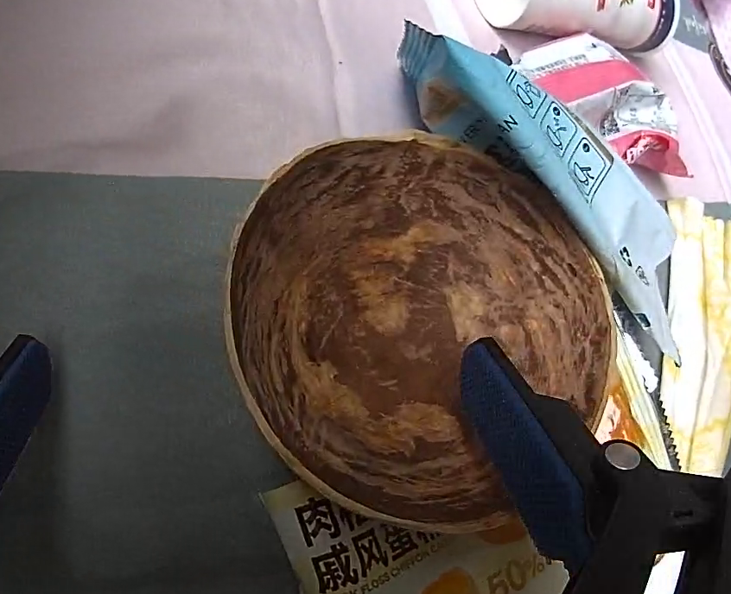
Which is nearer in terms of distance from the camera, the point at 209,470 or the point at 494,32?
the point at 209,470

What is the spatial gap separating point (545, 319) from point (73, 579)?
0.142 meters

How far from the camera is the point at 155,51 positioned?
0.470ft

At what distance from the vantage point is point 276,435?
0.096 metres

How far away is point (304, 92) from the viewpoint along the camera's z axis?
0.161m

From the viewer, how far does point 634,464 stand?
7.9cm

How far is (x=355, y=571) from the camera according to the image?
10.8 centimetres

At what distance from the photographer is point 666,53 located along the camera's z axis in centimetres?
29.2

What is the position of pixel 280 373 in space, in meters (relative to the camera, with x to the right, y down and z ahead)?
(-0.019, 0.018, 0.119)

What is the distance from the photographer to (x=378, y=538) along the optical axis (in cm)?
11.6

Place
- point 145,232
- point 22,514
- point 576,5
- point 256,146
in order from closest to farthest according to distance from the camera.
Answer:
point 22,514
point 145,232
point 256,146
point 576,5

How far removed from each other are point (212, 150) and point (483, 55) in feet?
0.264

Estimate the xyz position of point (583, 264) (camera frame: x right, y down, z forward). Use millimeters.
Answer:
(63, -7, 144)

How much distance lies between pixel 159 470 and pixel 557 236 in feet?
0.404

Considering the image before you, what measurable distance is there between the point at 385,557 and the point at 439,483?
0.069 feet

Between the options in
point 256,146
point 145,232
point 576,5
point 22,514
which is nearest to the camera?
point 22,514

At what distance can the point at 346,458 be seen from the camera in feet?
0.378

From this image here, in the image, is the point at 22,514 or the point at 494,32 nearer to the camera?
the point at 22,514

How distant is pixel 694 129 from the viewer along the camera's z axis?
27.2 centimetres

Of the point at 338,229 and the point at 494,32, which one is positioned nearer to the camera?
the point at 338,229

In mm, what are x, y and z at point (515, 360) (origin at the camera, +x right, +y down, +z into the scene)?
(45, 20, 152)

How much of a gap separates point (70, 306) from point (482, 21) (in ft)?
0.667

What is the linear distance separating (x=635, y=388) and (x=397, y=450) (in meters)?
0.082
